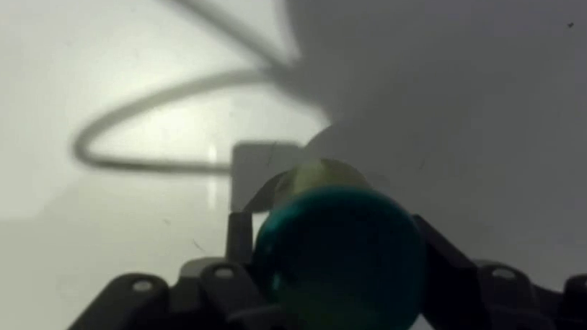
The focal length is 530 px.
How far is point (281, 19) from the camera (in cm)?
20.3
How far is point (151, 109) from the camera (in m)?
0.215
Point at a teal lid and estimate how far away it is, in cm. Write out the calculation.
Position in the image: (339, 246)
Opposite edges: (284, 204), (412, 324)
Apparent size = sqrt((412 - 284)^2 + (324 - 204)^2) = 175 px
Actual size ≈ 5.0 cm
Depth = focal length * actual size / apparent size = 530 * 5.0 / 175 = 15.1 cm
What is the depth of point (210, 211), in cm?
22.4
